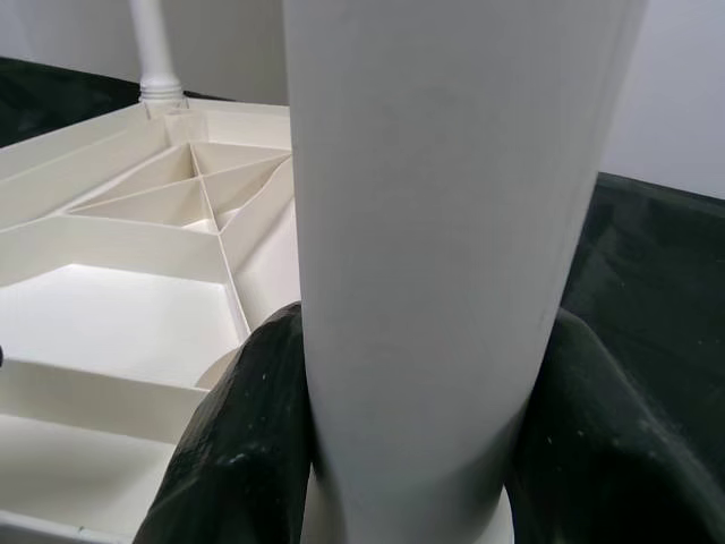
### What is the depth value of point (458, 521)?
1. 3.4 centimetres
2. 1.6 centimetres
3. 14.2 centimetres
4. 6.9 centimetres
4

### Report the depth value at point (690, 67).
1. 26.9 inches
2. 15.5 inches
2

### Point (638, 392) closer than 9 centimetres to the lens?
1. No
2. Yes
2

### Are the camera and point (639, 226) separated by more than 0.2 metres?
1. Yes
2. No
1

